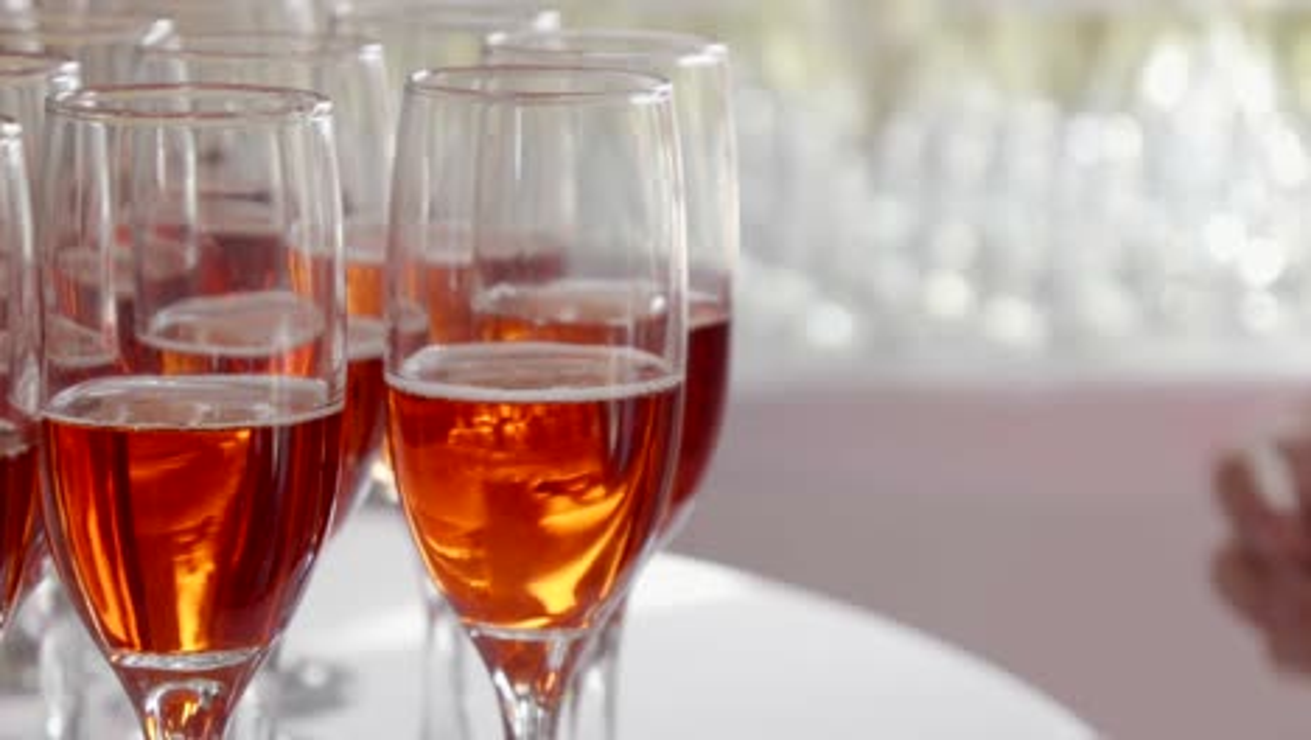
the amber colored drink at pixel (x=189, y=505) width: 53 millimeters.
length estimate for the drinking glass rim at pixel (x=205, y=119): 49 millimeters.
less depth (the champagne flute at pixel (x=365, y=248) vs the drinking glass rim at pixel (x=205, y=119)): The drinking glass rim.
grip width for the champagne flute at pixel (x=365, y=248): 58 millimeters.
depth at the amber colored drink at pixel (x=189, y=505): 753 millimeters.
